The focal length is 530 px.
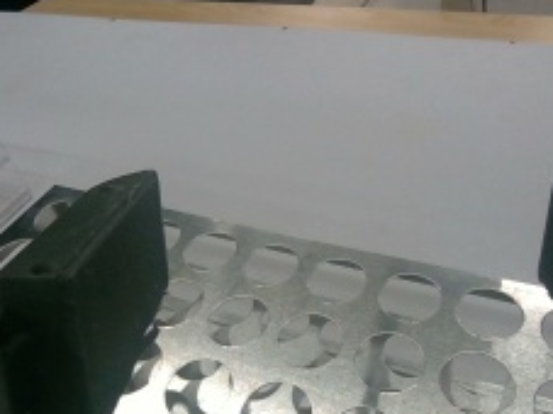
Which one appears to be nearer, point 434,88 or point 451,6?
point 434,88

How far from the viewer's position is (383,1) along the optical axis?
229.6 cm

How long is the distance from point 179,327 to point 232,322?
0.65 inches

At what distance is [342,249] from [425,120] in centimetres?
20.4

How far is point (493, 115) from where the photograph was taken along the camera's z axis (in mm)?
344

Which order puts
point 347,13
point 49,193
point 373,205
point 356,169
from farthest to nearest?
point 347,13 > point 356,169 > point 373,205 > point 49,193

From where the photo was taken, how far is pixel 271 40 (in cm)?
47.7

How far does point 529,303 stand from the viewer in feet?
0.49

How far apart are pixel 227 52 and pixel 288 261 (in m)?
0.34

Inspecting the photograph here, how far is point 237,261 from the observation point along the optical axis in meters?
0.18

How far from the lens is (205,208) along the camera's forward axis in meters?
0.32

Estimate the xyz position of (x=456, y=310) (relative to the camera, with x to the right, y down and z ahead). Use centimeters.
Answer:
(5.3, 3.0, 15.2)

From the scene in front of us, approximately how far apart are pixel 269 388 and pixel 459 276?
6.7 centimetres

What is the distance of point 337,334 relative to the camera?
5.97 inches

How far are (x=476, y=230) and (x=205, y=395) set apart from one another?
0.18 meters

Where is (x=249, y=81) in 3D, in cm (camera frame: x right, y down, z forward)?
(-2.0, -10.0, 42.7)

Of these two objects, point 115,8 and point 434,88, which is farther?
point 115,8

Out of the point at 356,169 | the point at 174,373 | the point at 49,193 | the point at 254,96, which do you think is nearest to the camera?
the point at 174,373

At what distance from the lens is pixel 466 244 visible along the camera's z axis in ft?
0.87

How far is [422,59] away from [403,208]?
17.4 cm

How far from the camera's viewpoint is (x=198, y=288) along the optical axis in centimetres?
17.4

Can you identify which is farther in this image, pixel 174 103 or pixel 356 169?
pixel 174 103

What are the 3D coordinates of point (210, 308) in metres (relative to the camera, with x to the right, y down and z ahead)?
(-0.020, 0.032, 0.167)
